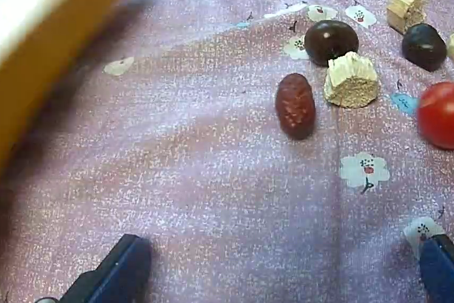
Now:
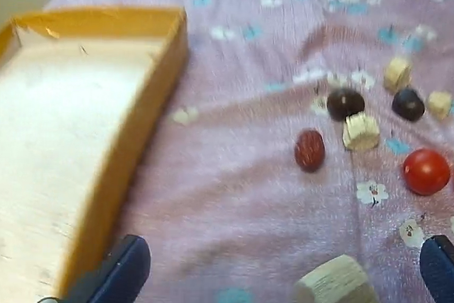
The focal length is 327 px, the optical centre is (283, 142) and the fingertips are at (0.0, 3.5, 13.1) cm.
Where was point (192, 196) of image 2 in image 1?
[104, 171]
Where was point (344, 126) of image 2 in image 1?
[326, 72]
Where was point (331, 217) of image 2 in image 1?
[296, 208]
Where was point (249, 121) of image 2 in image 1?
[199, 70]
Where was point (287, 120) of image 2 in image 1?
[249, 67]
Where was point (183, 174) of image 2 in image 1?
[100, 141]
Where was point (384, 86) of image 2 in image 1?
[389, 24]
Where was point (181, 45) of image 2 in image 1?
out of view
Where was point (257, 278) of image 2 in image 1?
[176, 299]
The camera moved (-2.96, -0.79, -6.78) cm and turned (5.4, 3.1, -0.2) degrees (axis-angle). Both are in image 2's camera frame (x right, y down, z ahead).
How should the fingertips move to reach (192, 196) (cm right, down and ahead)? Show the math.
Match in image 1: (104, 171)
Lens distortion: too large to triangulate
Depth ≈ 19.0 cm
Right of the camera ≈ -5.5 cm
Down from the camera ≈ 3.3 cm
Offset = (right, down, depth) - fingertips = (-5.5, 3.3, 19.0) - (0.0, 3.5, 13.1) = (-5.5, -0.2, 5.9) cm
Between the fingers? no
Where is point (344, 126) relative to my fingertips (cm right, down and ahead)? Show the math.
Match in image 1: (326, 72)
Lens distortion: small
Without the rotation = (326, 72) rotated by (-5.4, -3.1, 0.2) degrees = (308, 104)
Shift in x = 308 - 344 = -36 px
Pixels from centre = 308 - 283 = 25 px
Depth = (focal length × move right - pixels from centre × move ahead) / shift = (327 × (-2.96) - 25 × (-6.78)) / (-36) = (-967.92 - (-169.5)) / (-36) = -798.42 / (-36) = 22.2 cm
Right of the camera = (x - centre x) × depth / focal length = (344 - 283) × 22.2 / 327 = 4.1 cm
Down from the camera = (y - centre y) × depth / focal length = (126 - 142) × 22.2 / 327 = -1.1 cm
Offset = (right, down, depth) - fingertips = (4.1, -1.1, 22.2) - (0.0, 3.5, 13.1) = (4.1, -4.6, 9.1) cm
Between the fingers? no
